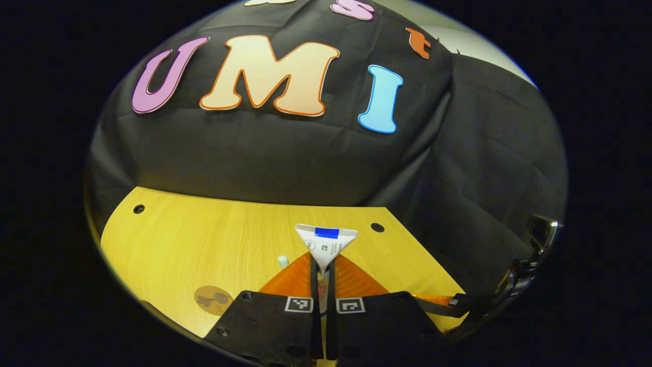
<question>how far away is the white toothpaste tube at <326, 243> from the spot at pixel <208, 178>
Report lengths in metres. Answer in JSON.</question>
<answer>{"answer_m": 0.472}</answer>
<question>Work out how far the spot at pixel <433, 169> is from the camera's viewpoint. Report lengths in metres. Answer in JSON.</question>
<answer>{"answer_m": 0.593}</answer>
<question>Can you see whether the white toothpaste tube at <326, 243> or the spot at pixel <208, 178> is farther from the camera? Answer in JSON.</question>
<answer>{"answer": "spot at pixel <208, 178>"}</answer>
<question>Let me know the depth of the spot at pixel <312, 216>. Report lengths in metres. Answer in JSON.</question>
<answer>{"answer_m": 0.517}</answer>
<question>depth of the spot at pixel <307, 249>
Report lengths in metres. Answer in JSON.</question>
<answer>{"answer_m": 0.392}</answer>
<question>What's the camera's distance to the spot at pixel <221, 169> in metres? Answer in JSON.</question>
<answer>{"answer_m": 0.415}</answer>
<question>What is the distance between the camera and the spot at pixel <414, 270> in metres? Answer in JSON.</question>
<answer>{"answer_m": 0.378}</answer>
<question>How far off is the spot at pixel <304, 176> from whoever took this picture in metres? Answer in JSON.</question>
<answer>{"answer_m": 0.512}</answer>
